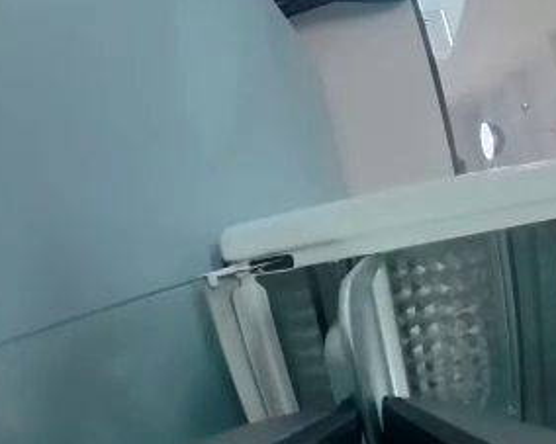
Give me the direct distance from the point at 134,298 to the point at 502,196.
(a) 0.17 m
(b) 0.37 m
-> (a) 0.17 m
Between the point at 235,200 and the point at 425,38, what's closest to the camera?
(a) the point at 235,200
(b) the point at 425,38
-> (a) the point at 235,200
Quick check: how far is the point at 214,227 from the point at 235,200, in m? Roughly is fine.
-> 0.04 m.
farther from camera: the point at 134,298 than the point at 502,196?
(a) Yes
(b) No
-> (a) Yes
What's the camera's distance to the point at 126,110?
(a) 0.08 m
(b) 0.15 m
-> (b) 0.15 m
